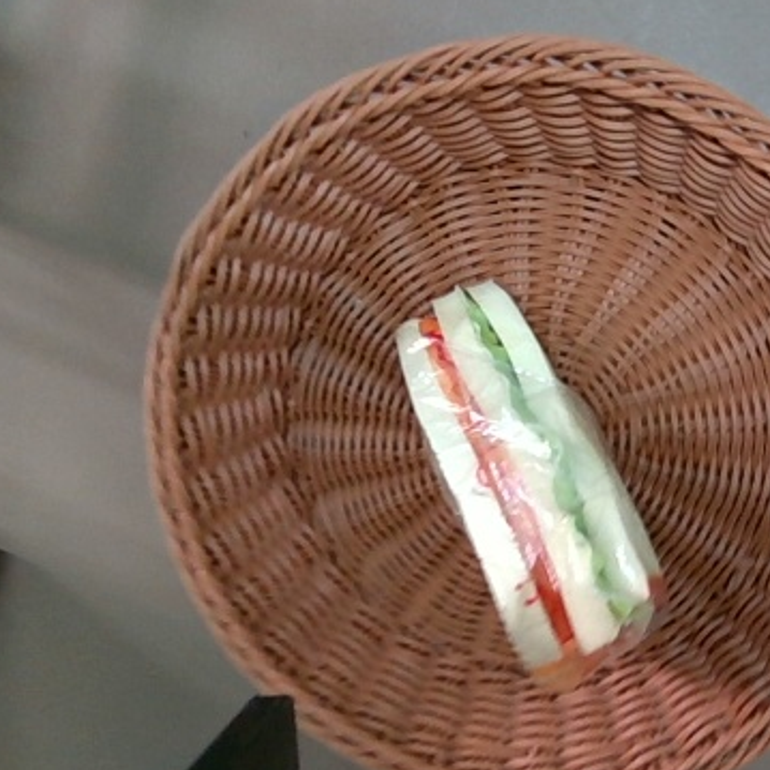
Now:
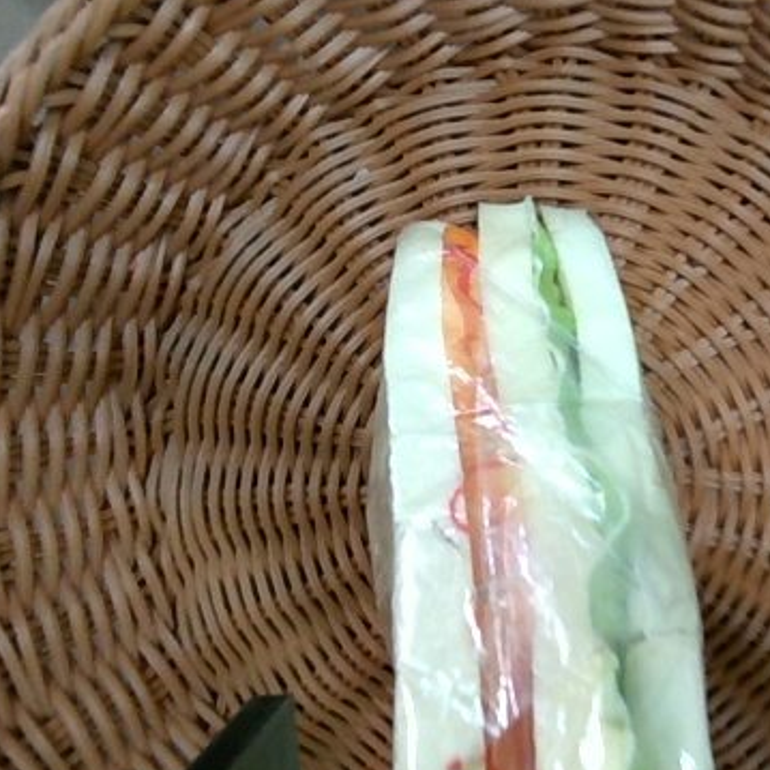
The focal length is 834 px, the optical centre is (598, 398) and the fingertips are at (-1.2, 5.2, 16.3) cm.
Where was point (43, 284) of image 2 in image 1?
[228, 337]
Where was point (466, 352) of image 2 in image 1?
[457, 395]
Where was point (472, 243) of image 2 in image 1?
[437, 327]
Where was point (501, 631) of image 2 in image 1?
[519, 524]
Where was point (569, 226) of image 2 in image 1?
[489, 295]
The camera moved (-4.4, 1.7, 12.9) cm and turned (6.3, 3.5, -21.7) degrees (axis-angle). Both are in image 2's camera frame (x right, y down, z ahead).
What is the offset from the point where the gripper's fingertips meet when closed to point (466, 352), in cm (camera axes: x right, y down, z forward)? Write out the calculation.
In image 1: (457, 395)
Lens distortion: small
Corrected for the turn = (457, 395) rotated by (-6.3, -3.5, 21.7) degrees = (399, 423)
Disparity in y = 423 - 352 = 71 px
Pixels from centre = 423 - 398 = 25 px
Depth = (focal length · move down - pixels from centre · move ahead) / disparity = (834 · 1.7 - 25 · 12.9) / 71 = (1417.8 - 322.5) / 71 = 1095.3 / 71 = 15.4 cm
Right of the camera = (x - centre x) · depth / focal length = (466 - 598) · 15.4 / 834 = -2.4 cm
Down from the camera = (y - centre y) · depth / focal length = (352 - 398) · 15.4 / 834 = -0.8 cm
From the fingertips = (right, down, depth) - fingertips = (-2.4, -0.8, 15.4) - (-1.2, 5.2, 16.3) = (-1.2, -6.0, -0.9) cm
Between the fingers? no
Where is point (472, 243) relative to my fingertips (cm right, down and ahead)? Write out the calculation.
In image 1: (437, 327)
Lens distortion: small
Corrected for the turn = (437, 327) rotated by (-6.3, -3.5, 21.7) degrees = (407, 352)
Disparity in y = 352 - 243 = 109 px
Pixels from centre = 352 - 398 = -46 px
Depth = (focal length · move down - pixels from centre · move ahead) / disparity = (834 · 1.7 - (-46) · 12.9) / 109 = (1417.8 - (-593.4)) / 109 = 2011.2 / 109 = 18.5 cm
Right of the camera = (x - centre x) · depth / focal length = (472 - 598) · 18.5 / 834 = -2.8 cm
Down from the camera = (y - centre y) · depth / focal length = (243 - 398) · 18.5 / 834 = -3.4 cm
From the fingertips = (right, down, depth) - fingertips = (-2.8, -3.4, 18.5) - (-1.2, 5.2, 16.3) = (-1.6, -8.6, 2.2) cm
Between the fingers? no
